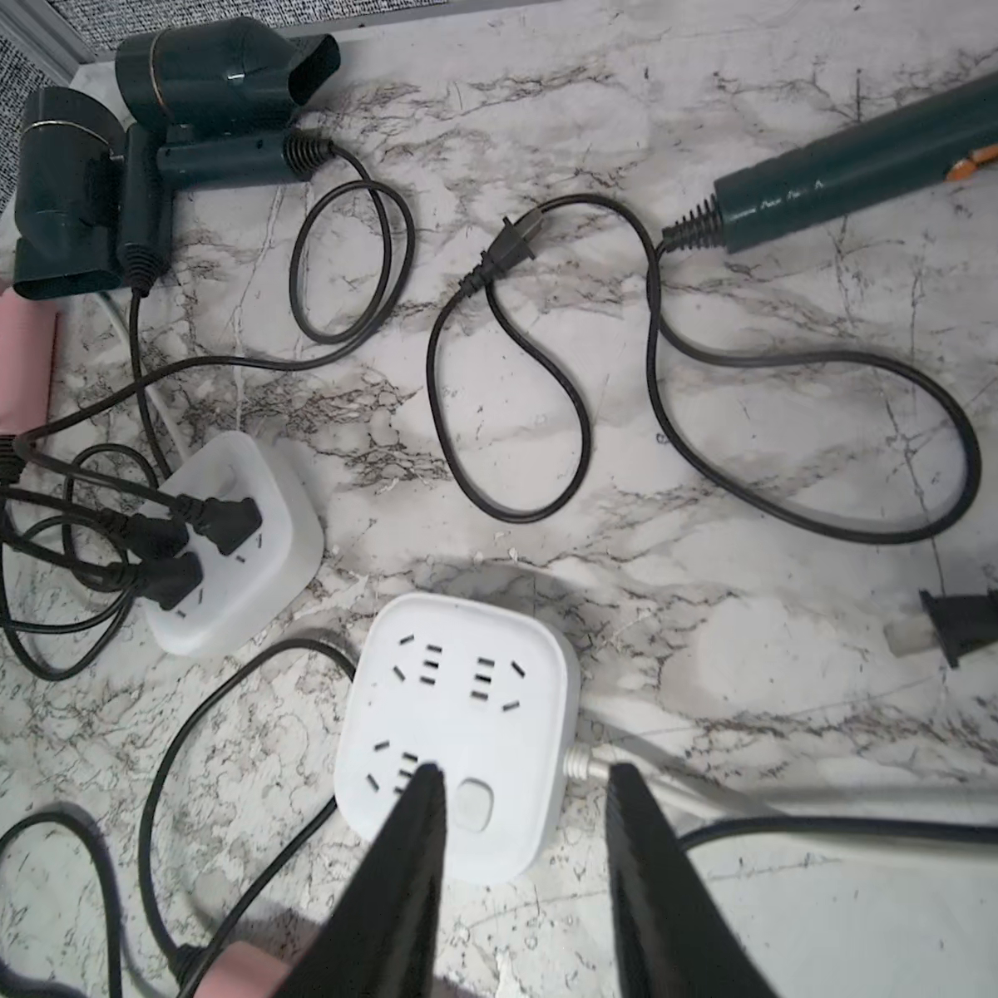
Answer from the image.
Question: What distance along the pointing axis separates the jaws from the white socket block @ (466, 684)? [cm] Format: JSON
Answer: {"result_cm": 11.4}

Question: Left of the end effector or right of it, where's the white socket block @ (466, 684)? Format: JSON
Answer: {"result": "left"}

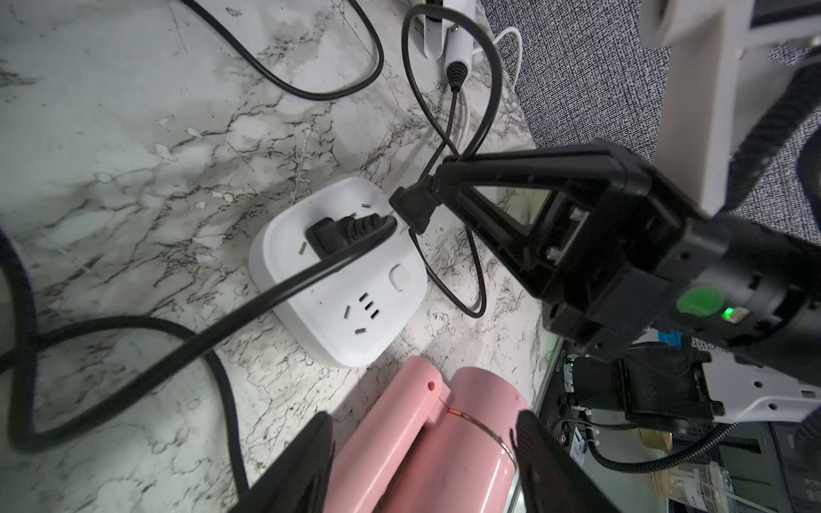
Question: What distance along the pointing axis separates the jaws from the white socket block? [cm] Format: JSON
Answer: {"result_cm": 6.9}

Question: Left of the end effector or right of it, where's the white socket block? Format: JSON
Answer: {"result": "left"}

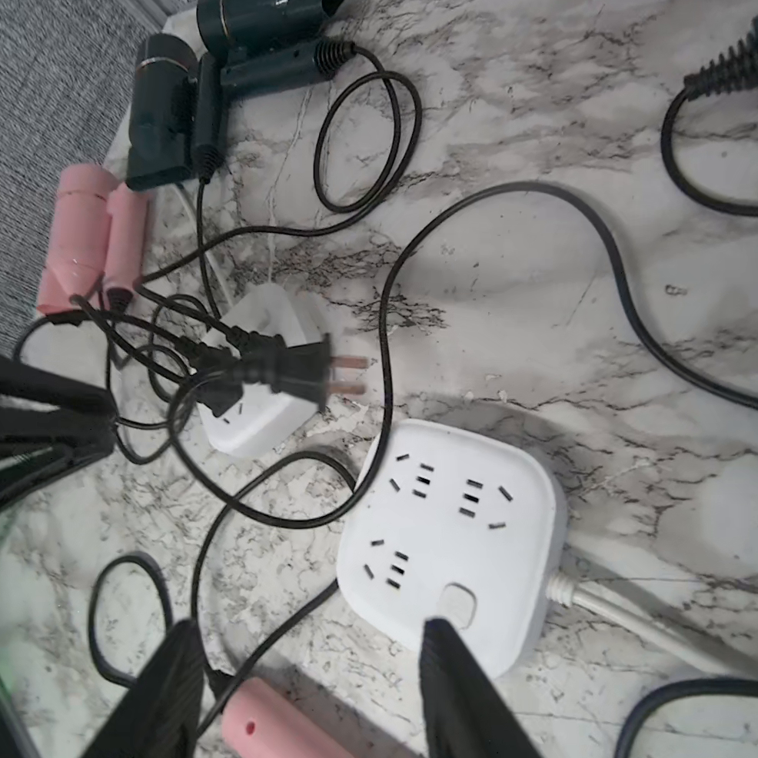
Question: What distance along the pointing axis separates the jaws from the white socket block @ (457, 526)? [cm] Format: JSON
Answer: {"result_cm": 12.3}

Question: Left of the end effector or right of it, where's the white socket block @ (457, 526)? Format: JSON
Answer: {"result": "right"}

